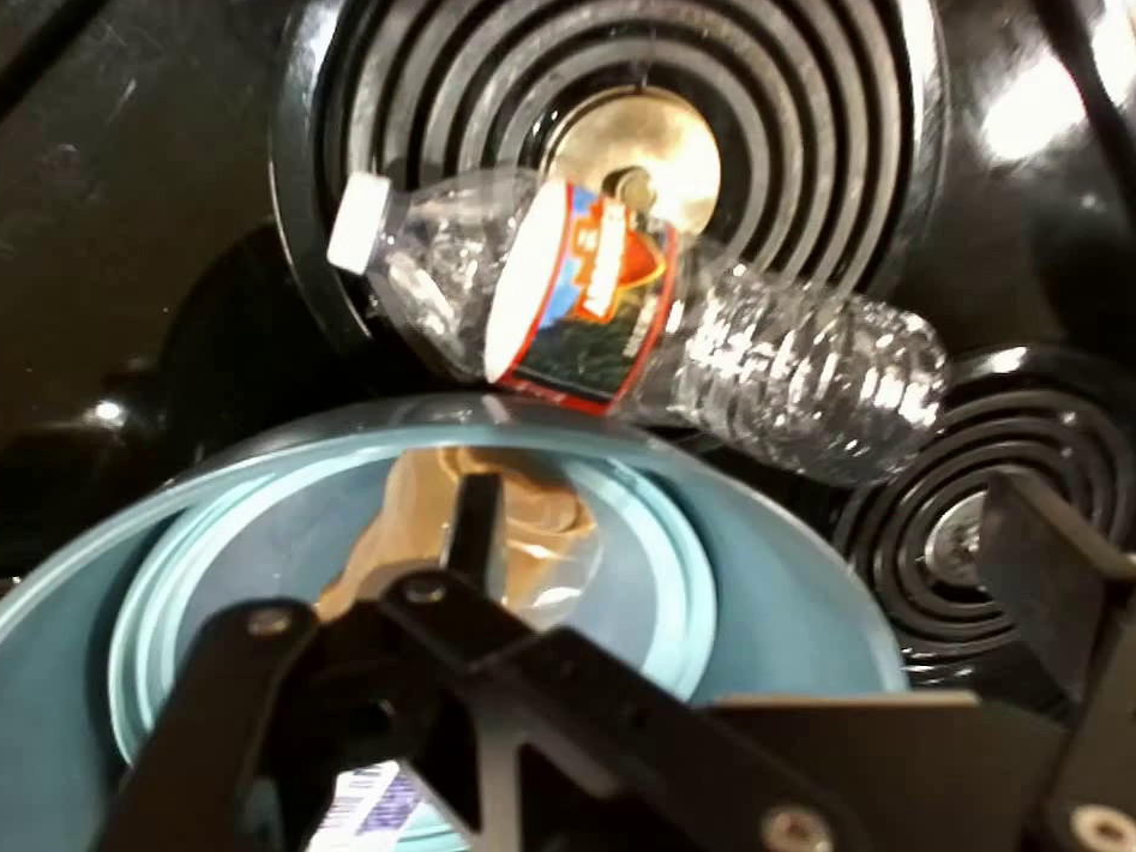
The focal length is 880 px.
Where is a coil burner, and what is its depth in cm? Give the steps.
Position in the image: (709, 100)
Edges: (366, 29), (909, 149)
Span in pixels = √((909 − 366)² + (149 − 29)²) = 556 px
Actual span ≈ 19.4 cm
Depth = focal length × actual span / span in pixels = 880 × 19.4 / 556 = 30.7 cm
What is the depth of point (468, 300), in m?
0.261
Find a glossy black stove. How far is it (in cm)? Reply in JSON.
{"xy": [70, 328], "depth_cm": 30.2}
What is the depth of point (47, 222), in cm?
28.5
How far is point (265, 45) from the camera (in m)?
0.273
